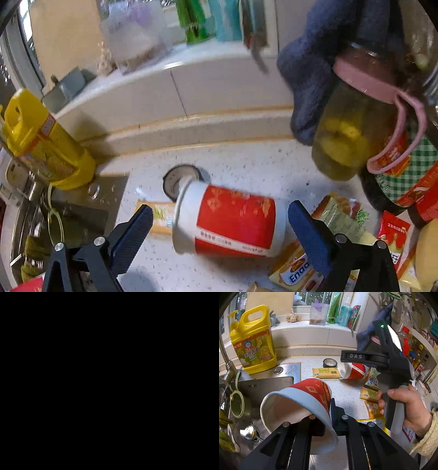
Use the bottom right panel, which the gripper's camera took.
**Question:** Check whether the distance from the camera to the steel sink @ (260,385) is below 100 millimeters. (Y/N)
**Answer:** N

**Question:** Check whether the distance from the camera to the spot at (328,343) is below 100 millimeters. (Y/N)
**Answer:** N

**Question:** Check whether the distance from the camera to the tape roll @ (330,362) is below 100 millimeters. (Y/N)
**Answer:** N

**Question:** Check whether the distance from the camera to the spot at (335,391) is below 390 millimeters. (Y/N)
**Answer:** Y

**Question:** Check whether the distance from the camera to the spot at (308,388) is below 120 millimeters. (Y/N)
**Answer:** Y

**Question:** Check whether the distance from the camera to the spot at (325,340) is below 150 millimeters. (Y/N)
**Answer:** N

